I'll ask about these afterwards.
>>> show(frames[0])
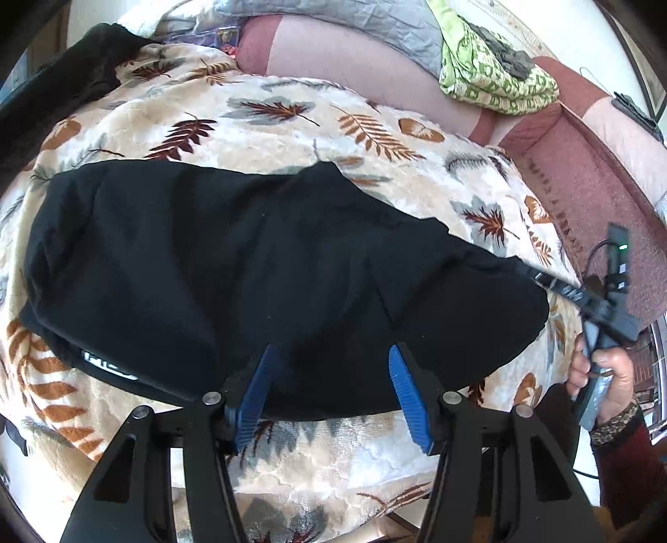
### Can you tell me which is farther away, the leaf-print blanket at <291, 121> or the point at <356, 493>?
leaf-print blanket at <291, 121>

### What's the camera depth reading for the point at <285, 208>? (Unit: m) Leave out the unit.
0.213

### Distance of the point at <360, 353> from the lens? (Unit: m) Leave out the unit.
0.164

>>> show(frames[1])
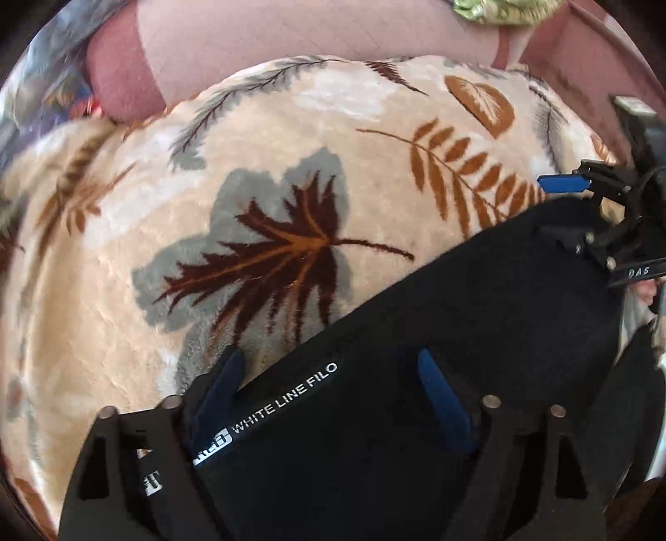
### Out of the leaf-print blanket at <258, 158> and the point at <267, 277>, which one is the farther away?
leaf-print blanket at <258, 158>

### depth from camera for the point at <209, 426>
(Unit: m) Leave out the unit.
0.070

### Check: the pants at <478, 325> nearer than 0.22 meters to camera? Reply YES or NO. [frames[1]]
YES

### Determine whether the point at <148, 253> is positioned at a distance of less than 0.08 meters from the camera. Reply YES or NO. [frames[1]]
NO

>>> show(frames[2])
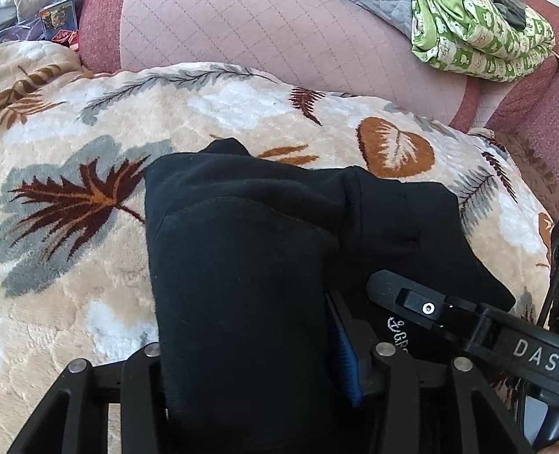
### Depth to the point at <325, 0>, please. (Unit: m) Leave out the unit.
0.291

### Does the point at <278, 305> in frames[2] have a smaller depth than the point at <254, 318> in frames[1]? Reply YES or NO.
YES

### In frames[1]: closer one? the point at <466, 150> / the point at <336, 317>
point at <336, 317>

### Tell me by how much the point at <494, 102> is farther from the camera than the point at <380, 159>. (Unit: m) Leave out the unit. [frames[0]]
0.143

